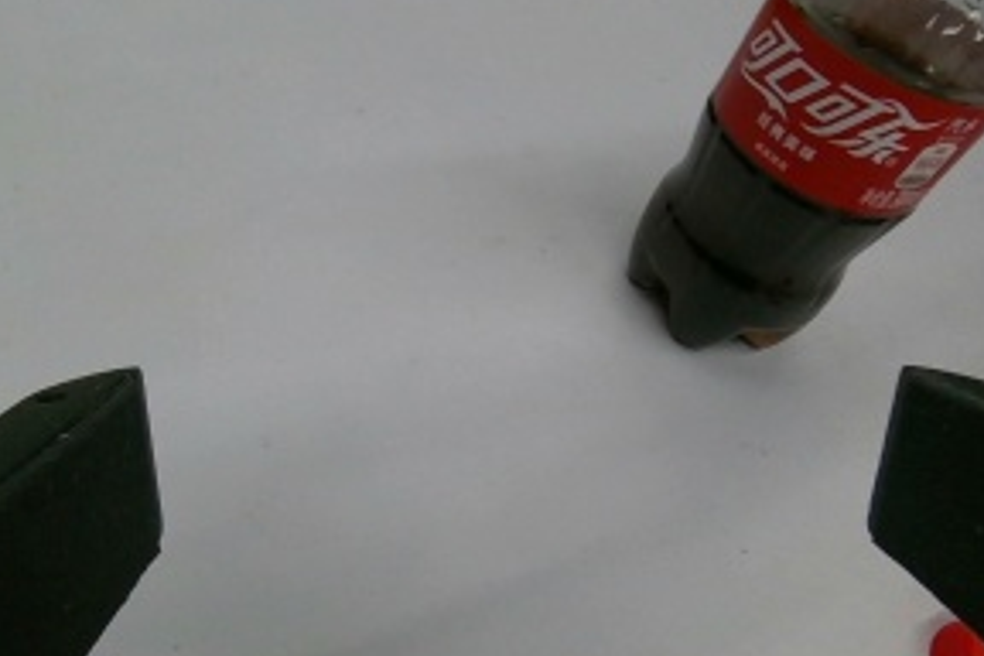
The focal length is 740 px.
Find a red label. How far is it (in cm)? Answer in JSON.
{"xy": [859, 138], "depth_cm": 16.7}
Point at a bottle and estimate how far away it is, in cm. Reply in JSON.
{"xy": [883, 63], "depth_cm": 15.7}
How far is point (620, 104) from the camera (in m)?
0.304
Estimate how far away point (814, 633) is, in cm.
19.0
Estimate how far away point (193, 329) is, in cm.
19.5
